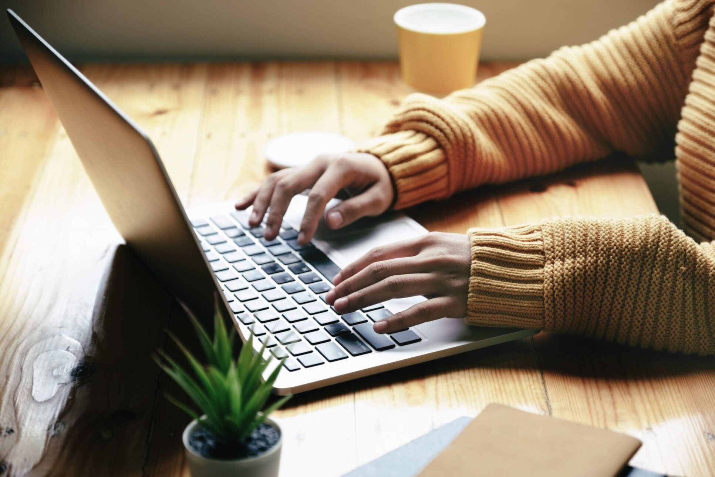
1. For a two-finger grasp, how wide is the ribbed sweater cuff located at (507, 277)? Roughly is fine.
0.09 meters, roughly.
2. What distance separates the laptop key located at (374, 337) from the camera? Roughly is fine.
It's about 0.95 meters away.
